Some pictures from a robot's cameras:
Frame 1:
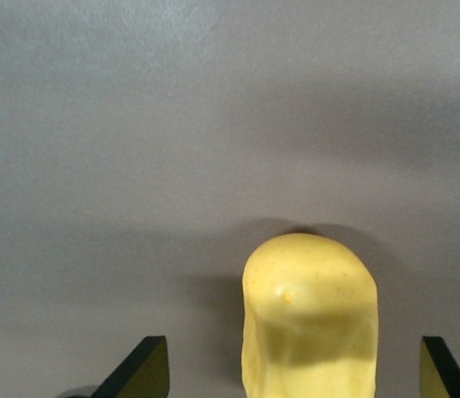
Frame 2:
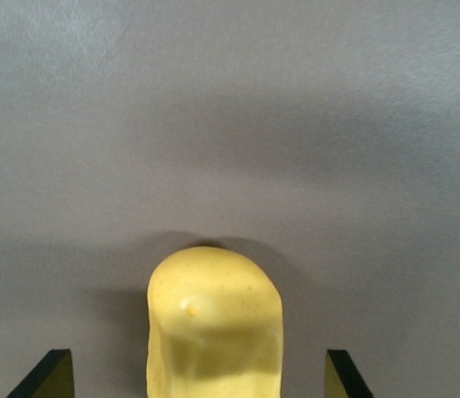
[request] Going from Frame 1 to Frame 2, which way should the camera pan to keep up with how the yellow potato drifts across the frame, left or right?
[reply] left
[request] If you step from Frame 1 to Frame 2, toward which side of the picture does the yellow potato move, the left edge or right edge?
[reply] left edge
